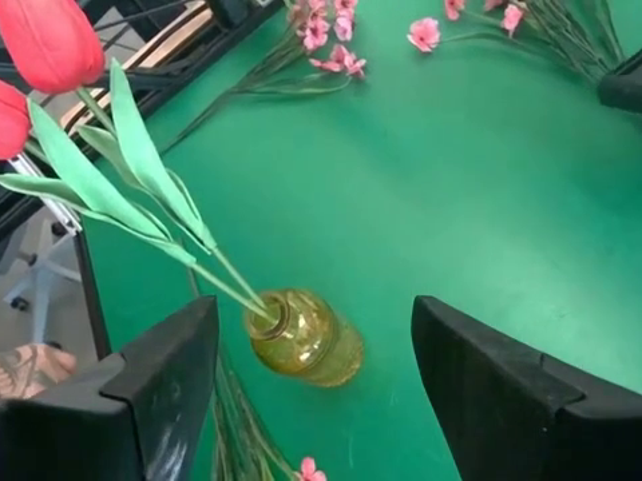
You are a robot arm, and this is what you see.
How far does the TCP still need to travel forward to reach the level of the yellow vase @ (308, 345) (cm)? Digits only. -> 15.6
